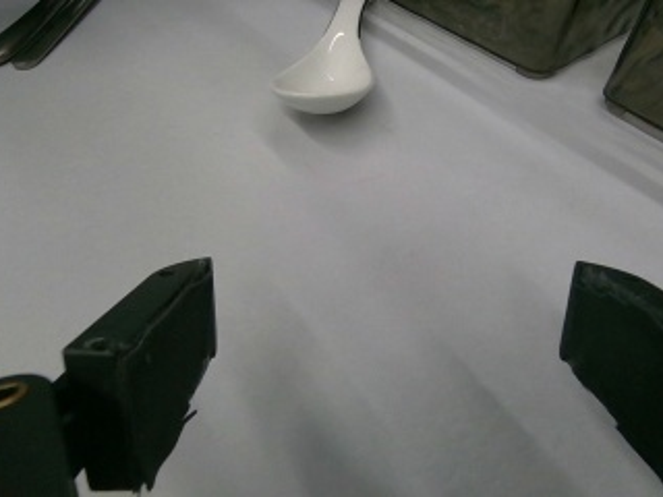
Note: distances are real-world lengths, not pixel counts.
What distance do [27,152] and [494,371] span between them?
20.7cm

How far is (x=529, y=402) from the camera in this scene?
11.5 cm

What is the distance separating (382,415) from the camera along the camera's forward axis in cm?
11.7

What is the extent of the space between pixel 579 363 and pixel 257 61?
0.205 meters

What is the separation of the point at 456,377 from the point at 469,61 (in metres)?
0.160

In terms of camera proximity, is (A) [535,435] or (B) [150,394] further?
(A) [535,435]

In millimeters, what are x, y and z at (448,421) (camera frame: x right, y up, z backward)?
(30, -44, -115)

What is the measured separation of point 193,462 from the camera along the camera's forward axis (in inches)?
4.49

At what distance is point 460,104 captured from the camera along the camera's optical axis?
19.5 centimetres

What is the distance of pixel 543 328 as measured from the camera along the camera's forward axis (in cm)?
12.8

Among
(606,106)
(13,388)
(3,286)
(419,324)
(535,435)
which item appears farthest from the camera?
(606,106)

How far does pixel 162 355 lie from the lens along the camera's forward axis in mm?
70

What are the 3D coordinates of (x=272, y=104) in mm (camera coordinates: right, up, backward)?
(-27, 66, -206)

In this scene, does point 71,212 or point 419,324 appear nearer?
point 419,324

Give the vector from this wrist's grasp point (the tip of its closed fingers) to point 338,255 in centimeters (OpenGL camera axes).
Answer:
(-0.9, 0.4, -3.8)

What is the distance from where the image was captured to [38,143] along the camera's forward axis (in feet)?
0.660

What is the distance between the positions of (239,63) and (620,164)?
179mm

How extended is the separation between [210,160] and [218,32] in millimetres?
109

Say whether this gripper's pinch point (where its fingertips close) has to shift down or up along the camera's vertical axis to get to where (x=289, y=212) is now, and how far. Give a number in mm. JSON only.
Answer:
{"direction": "up", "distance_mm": 20}

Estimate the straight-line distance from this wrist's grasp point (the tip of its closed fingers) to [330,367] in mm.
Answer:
33

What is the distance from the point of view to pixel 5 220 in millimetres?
173

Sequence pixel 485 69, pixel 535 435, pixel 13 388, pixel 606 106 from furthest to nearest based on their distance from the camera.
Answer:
pixel 485 69 → pixel 606 106 → pixel 535 435 → pixel 13 388

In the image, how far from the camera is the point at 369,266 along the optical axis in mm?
146

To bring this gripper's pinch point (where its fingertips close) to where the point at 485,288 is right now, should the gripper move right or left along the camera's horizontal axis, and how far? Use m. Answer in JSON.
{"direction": "right", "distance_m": 0.036}

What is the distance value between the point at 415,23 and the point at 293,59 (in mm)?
70

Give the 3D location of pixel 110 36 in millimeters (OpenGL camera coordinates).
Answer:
(-125, 121, -259)

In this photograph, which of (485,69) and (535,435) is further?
(485,69)
